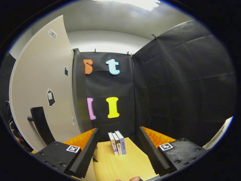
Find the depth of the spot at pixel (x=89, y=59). 1.008 m.
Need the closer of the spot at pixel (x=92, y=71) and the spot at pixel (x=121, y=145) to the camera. The spot at pixel (x=121, y=145).
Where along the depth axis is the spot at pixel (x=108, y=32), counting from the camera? 1.317 m.
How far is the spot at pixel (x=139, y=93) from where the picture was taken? 1.139 m.
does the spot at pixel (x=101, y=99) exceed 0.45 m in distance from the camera Yes.
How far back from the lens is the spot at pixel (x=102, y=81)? 1.055 m.
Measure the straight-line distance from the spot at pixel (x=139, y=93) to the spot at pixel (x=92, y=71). 0.750 m.
